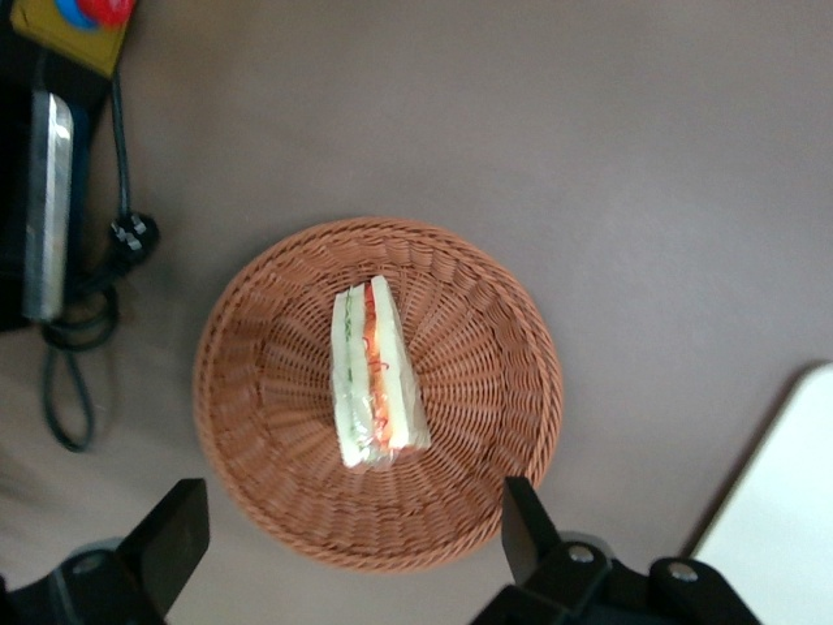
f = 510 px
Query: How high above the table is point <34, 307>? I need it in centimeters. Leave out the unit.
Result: 9.8
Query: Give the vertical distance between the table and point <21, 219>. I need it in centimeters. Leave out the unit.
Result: 7.4
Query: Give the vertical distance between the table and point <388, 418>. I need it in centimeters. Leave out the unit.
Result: 11.8
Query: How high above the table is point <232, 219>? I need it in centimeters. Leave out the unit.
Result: 0.0
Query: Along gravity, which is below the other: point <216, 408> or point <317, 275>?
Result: point <317, 275>
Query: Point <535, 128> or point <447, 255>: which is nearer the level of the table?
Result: point <535, 128>
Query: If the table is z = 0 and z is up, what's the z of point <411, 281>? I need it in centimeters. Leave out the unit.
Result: 1.6
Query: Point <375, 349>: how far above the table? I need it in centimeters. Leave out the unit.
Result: 8.2
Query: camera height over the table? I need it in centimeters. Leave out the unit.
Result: 43.8
